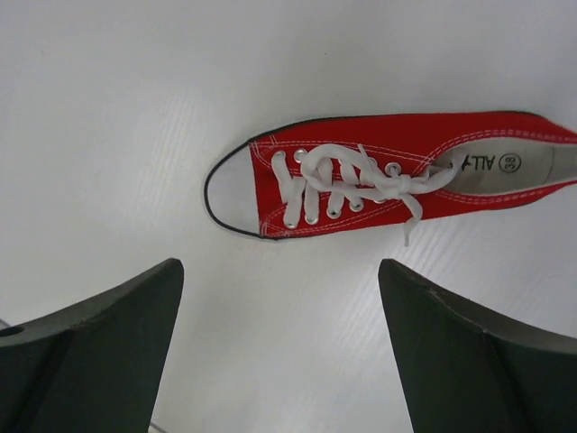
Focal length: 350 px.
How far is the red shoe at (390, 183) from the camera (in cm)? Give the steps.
Actual span ≈ 7.2 cm
Edges: (389, 116), (392, 224)
Apparent span = √((392 - 389)² + (224 - 116)²) = 108 px
Distance from the camera = focal length × actual span / apparent span = 350 × 7.2 / 108 = 23.3 cm
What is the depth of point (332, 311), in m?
0.301
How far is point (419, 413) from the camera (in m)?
0.106
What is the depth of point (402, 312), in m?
0.120
